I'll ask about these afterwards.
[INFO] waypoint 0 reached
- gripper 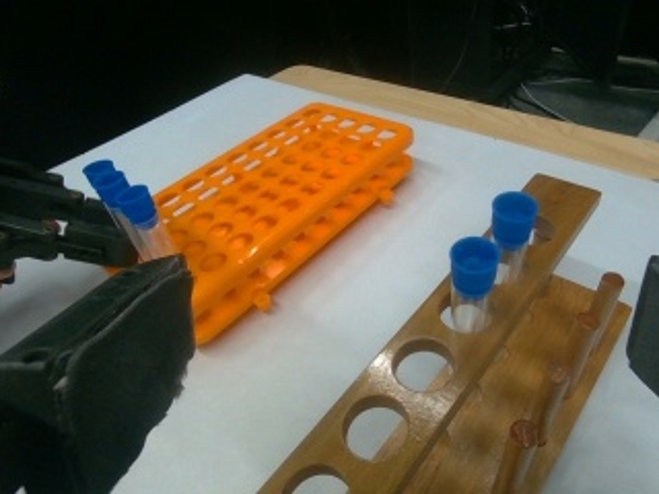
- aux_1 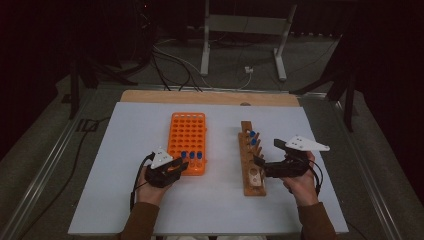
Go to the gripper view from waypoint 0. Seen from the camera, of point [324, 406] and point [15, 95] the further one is point [15, 95].
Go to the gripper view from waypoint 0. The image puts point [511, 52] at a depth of 169.8 cm.
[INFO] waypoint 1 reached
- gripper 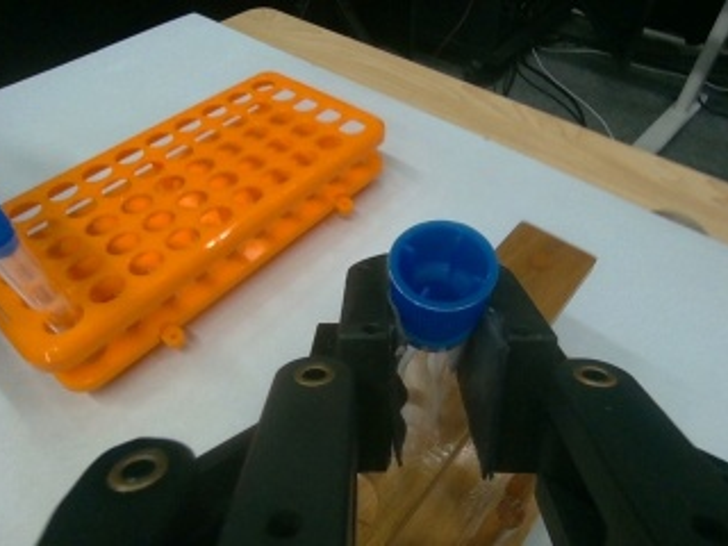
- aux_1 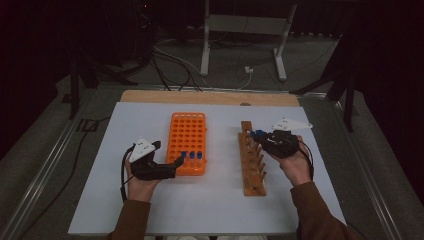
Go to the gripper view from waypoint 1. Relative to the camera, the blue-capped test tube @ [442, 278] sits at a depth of 8.7 cm.
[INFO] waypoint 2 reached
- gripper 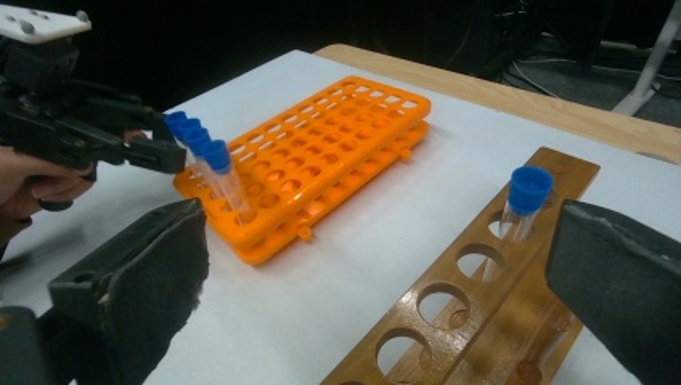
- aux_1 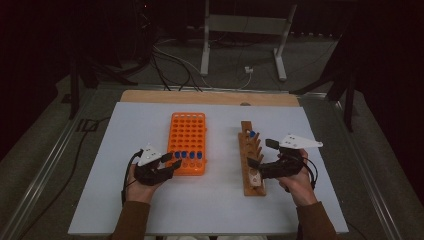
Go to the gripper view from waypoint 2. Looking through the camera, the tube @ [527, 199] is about 14.8 cm away.
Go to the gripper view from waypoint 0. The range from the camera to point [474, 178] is 38.3 cm.
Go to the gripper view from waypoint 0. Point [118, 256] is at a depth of 28.0 cm.
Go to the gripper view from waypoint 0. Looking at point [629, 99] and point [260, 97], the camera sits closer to point [260, 97].
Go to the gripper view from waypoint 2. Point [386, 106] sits 36.3 cm from the camera.
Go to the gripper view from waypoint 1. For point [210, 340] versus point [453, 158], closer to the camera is point [210, 340].
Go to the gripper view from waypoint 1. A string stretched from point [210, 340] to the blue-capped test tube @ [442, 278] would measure 22.0 cm.
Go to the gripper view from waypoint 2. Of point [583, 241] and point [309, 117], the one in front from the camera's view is point [583, 241].
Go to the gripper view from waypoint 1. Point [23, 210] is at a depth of 29.3 cm.
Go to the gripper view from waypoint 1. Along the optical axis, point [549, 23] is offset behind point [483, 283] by 171.5 cm.
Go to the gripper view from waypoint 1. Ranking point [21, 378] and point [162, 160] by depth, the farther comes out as point [162, 160].
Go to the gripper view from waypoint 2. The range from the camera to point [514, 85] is 166.0 cm.
